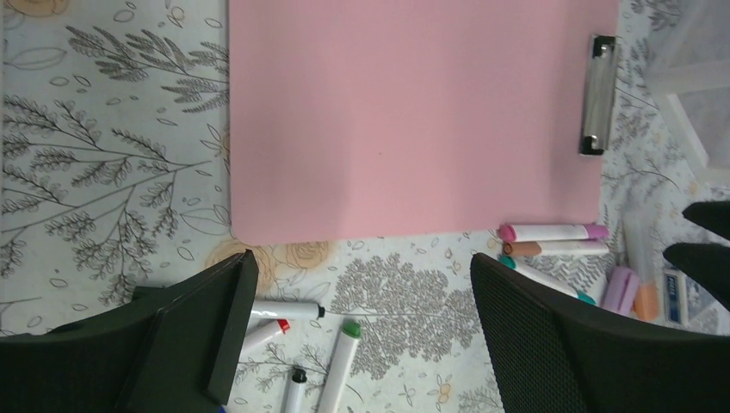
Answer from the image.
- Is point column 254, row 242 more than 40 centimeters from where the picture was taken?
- No.
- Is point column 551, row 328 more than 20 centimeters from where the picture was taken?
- No.
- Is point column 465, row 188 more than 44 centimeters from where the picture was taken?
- No.
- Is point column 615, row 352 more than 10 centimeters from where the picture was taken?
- No.
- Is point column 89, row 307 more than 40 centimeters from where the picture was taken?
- No.
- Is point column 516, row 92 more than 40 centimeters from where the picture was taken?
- No.
